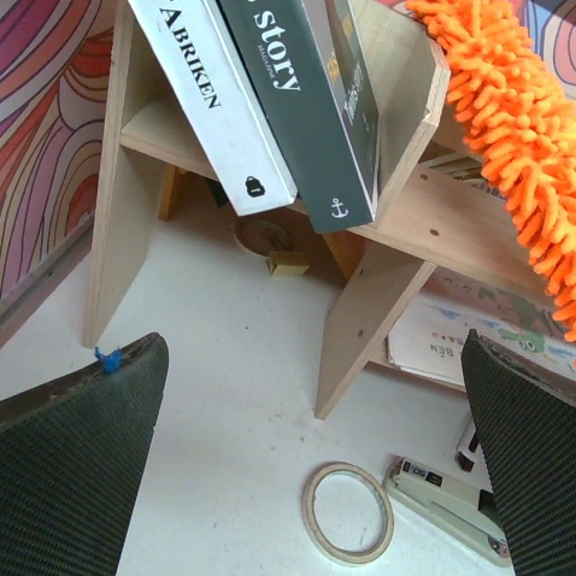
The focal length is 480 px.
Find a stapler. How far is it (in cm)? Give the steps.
Position in the image: (446, 504)
Opposite edges: (441, 529), (469, 485)
Size in pixels = sqrt((469 - 441)**2 + (529 - 485)**2) = 52 px
Physical size ~ 5.2 cm
Depth = focal length * physical size / size in pixels = 480 * 5.2 / 52 = 48.0 cm
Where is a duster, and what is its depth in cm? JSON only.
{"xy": [560, 203], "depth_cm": 29.9}
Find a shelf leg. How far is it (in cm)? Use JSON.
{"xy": [374, 305], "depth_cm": 45.6}
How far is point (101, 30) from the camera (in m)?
0.509
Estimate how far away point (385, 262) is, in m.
0.466
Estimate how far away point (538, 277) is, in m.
0.388
